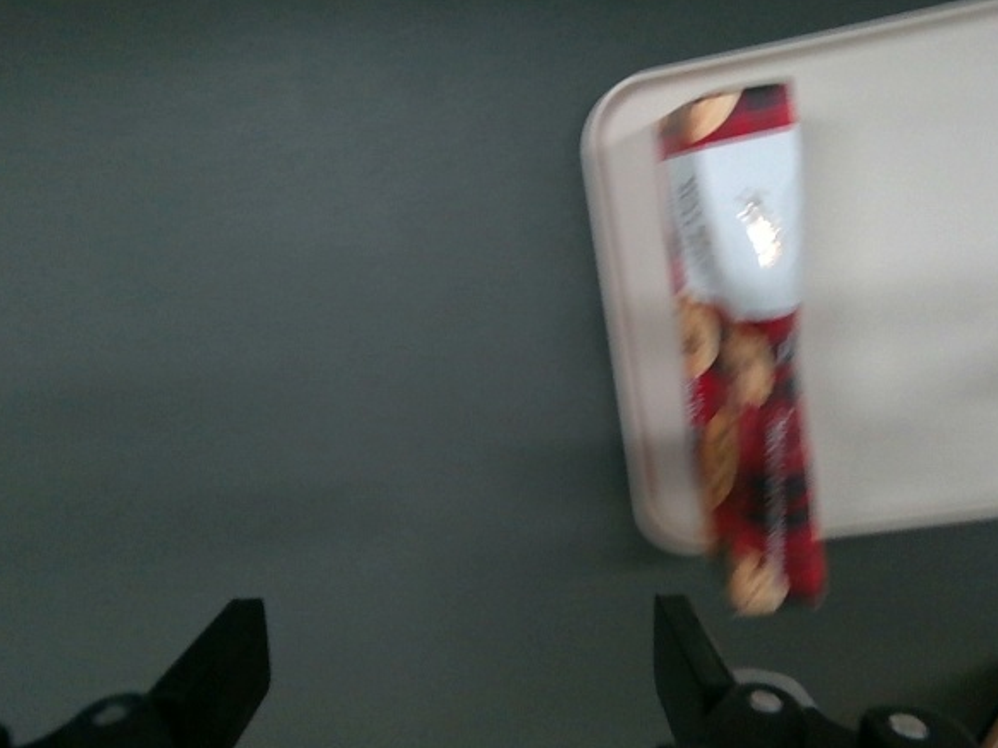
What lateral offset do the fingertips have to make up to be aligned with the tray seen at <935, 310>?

right by 24cm

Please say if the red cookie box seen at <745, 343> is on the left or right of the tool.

right

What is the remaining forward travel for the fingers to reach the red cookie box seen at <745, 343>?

15cm

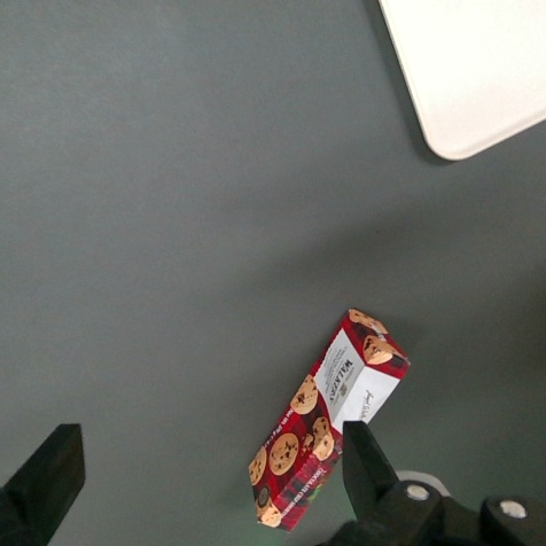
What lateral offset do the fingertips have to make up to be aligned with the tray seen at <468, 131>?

right by 23cm

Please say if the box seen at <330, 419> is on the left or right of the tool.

right

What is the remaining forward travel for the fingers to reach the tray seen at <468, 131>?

28cm

